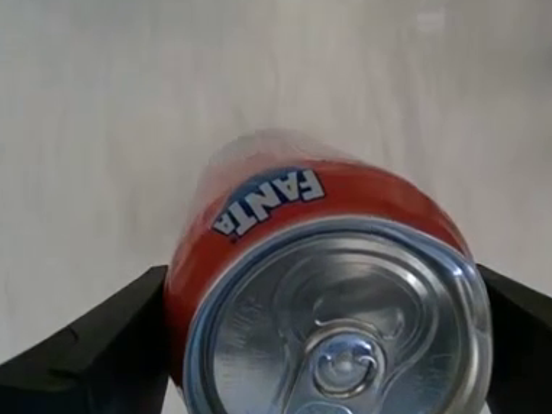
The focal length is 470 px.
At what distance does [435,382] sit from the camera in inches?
3.19

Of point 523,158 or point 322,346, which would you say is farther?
point 523,158

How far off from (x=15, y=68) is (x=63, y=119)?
29mm

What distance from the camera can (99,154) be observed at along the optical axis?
19.9 centimetres

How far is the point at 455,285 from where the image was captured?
0.255ft

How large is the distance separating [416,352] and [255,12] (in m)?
0.16

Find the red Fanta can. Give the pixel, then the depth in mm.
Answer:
(313, 317), 78 mm

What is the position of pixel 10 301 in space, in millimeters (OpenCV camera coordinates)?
(-115, 41, 203)

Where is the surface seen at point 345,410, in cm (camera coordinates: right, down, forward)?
(1.2, 3.5, 8.0)

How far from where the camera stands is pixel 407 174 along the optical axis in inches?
7.84

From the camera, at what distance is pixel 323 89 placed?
197 mm

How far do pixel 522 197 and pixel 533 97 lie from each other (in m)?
0.04

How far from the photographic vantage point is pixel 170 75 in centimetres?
19.7

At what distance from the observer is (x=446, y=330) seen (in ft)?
0.26

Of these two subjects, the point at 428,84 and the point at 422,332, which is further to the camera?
the point at 428,84

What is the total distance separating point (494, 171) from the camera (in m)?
0.20

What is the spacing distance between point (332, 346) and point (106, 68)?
0.17 meters
